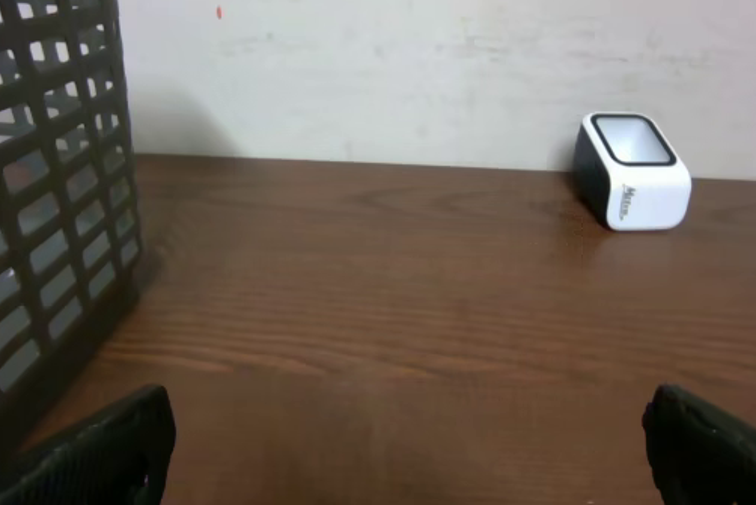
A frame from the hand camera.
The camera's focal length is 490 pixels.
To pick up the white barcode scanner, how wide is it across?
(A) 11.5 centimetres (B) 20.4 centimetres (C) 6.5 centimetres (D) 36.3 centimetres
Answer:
(A) 11.5 centimetres
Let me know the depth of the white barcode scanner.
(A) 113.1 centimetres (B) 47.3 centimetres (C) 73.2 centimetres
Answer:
(B) 47.3 centimetres
